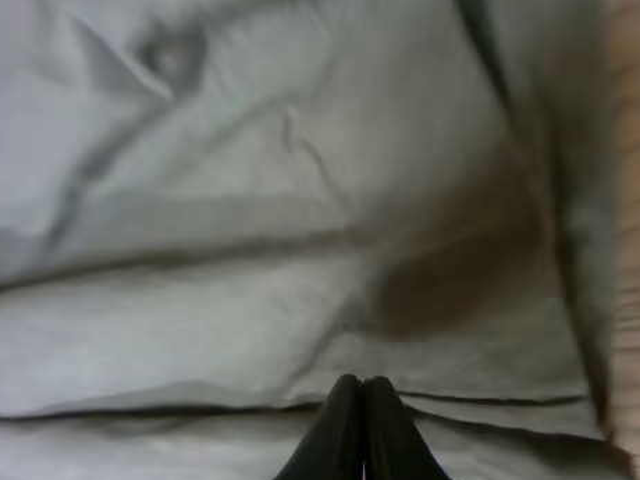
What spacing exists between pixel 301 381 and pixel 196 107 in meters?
0.092

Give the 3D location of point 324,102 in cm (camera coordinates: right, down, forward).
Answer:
(0.2, -3.6, 11.8)

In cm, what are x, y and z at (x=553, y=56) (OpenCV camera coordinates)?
(5.2, -4.1, 9.6)

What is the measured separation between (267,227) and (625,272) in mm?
99

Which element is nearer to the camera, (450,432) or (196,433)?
(450,432)

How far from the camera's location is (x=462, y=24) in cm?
10.0

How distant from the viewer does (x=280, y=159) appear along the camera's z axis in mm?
128

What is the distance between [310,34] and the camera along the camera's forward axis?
11.2cm

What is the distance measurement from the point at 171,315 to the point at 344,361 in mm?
62

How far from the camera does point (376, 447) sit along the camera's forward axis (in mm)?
64

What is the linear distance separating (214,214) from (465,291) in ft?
0.257

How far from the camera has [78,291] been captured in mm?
170

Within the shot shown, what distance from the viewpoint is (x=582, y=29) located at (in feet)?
0.303

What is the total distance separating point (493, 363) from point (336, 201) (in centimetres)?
6.6

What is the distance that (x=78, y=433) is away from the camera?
0.638 feet

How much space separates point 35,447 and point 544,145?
0.758 feet

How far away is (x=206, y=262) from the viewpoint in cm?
14.9

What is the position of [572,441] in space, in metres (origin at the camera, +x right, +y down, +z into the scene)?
(0.078, 0.062, 0.132)

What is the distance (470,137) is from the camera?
0.109 meters

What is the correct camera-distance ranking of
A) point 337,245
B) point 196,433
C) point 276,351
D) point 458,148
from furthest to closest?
point 196,433 → point 276,351 → point 337,245 → point 458,148

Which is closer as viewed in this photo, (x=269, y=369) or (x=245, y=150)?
(x=245, y=150)

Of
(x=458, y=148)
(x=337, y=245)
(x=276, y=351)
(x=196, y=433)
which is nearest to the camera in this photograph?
(x=458, y=148)
